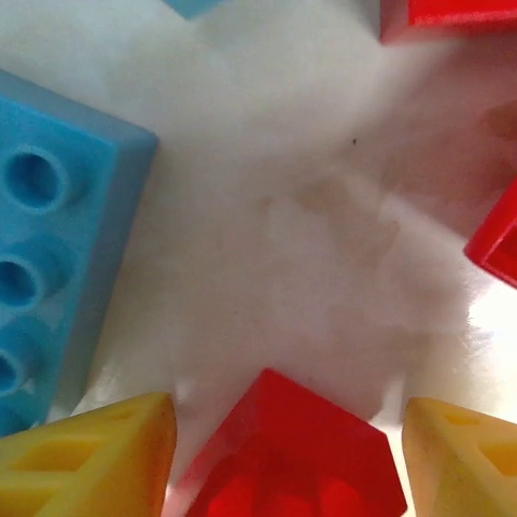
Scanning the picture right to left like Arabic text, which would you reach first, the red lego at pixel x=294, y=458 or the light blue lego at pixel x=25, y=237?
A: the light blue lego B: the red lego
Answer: B: the red lego
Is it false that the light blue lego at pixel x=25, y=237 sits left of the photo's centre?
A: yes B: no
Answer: B: no
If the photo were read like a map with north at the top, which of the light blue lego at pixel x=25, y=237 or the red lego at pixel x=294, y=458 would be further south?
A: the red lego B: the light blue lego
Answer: A: the red lego
